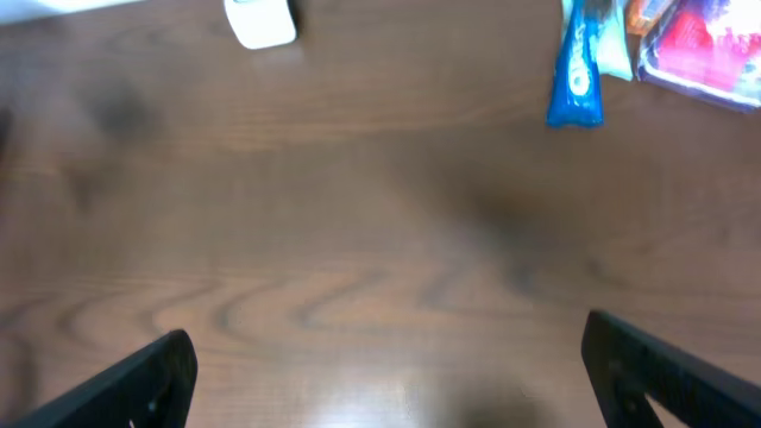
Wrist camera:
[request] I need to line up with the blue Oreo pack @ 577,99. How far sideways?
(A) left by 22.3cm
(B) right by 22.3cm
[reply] B
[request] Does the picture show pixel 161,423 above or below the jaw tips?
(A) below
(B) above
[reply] A
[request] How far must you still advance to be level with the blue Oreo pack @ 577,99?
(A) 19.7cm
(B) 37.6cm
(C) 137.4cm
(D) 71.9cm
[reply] B
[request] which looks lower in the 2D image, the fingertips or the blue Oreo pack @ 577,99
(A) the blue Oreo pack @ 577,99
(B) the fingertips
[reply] B
